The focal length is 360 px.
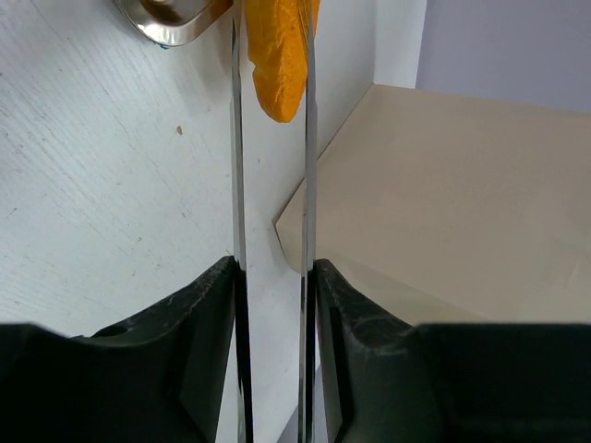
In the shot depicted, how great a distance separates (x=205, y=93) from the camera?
253 mm

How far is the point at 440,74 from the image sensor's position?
652mm

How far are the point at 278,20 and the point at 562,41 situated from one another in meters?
0.518

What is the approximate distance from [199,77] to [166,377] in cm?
22.0

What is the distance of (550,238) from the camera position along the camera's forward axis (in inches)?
13.52

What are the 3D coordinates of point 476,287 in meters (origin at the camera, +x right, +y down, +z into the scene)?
(0.179, 0.060, 0.343)

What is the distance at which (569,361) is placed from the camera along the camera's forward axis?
32 mm

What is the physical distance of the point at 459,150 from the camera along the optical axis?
1.315ft

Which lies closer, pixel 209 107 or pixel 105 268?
pixel 105 268

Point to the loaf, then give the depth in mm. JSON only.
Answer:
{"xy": [277, 55], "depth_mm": 220}

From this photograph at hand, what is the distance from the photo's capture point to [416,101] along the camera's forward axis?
17.93 inches

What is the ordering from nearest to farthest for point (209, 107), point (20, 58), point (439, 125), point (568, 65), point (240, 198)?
1. point (20, 58)
2. point (209, 107)
3. point (240, 198)
4. point (439, 125)
5. point (568, 65)

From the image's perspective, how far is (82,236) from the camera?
214 millimetres

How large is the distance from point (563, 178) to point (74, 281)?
0.437 meters

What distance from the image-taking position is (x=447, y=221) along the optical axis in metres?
0.371

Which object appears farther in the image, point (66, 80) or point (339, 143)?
point (339, 143)

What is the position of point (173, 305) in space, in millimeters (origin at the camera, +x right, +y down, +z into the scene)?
(-30, 21, 94)

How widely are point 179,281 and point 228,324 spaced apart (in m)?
0.200
